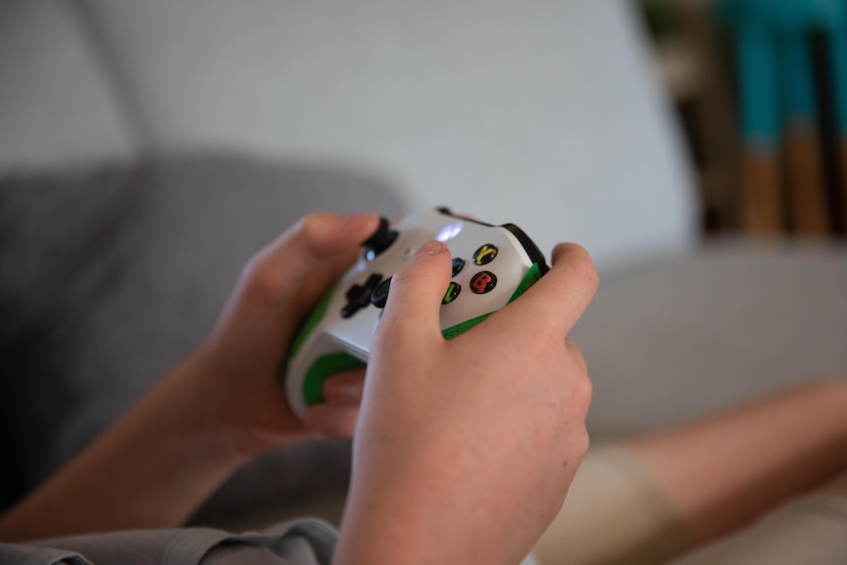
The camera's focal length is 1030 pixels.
Estimate depth: the game controller at (369, 287). I need it in mm.
472 mm
